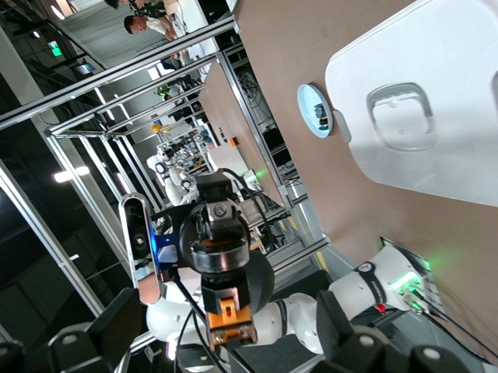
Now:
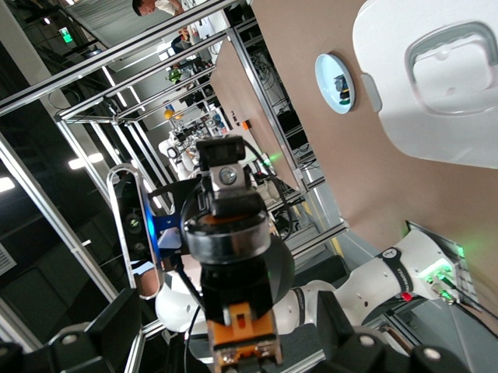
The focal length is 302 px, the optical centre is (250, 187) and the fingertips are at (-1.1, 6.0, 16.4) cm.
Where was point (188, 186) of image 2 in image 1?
[185, 210]
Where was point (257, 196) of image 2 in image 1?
[241, 227]
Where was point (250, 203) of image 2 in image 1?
[235, 232]
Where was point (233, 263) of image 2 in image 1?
[224, 272]
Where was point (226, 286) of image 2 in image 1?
[218, 287]
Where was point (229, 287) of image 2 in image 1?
[221, 289]
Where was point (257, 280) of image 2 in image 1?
[239, 284]
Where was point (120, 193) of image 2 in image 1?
[128, 215]
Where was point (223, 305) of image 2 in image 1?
[217, 301]
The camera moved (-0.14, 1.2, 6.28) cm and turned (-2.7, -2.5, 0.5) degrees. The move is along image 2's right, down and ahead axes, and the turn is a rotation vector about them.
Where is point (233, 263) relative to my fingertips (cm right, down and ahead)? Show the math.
In image 1: (224, 272)
Lens distortion: small
Corrected for the turn = (224, 272) rotated by (2.7, 2.5, -0.5) degrees = (238, 257)
Disparity in y = 257 - 263 = -6 px, too small to triangulate
Estimated depth ≈ 14.5 cm
Right of the camera = (x - centre x) * depth / focal length = (233 - 250) * 14.5 / 302 = -0.8 cm
Down from the camera = (y - centre y) * depth / focal length = (263 - 187) * 14.5 / 302 = 3.6 cm
From the fingertips = (right, down, depth) - fingertips = (-0.8, 3.6, 14.5) - (-1.1, 6.0, 16.4) = (0.3, -2.4, -1.9) cm
Is that point where the fingertips would close? no
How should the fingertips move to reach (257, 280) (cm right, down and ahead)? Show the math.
In image 1: (239, 284)
Lens distortion: small
Corrected for the turn = (239, 284) rotated by (2.7, 2.5, -0.5) degrees = (253, 269)
Disparity in y = 269 - 280 = -11 px
Pixels from centre = 269 - 187 = 82 px
Depth = (focal length * move down - pixels from centre * move ahead) / disparity = (302 * 1.2 - 82 * 6.28) / (-11) = (362.4 - 514.96) / (-11) = -152.56 / (-11) = 13.9 cm
Right of the camera = (x - centre x) * depth / focal length = (257 - 250) * 13.9 / 302 = 0.3 cm
Down from the camera = (y - centre y) * depth / focal length = (280 - 187) * 13.9 / 302 = 4.3 cm
From the fingertips = (right, down, depth) - fingertips = (0.3, 4.3, 13.9) - (-1.1, 6.0, 16.4) = (1.4, -1.7, -2.5) cm
Is that point where the fingertips would close? no
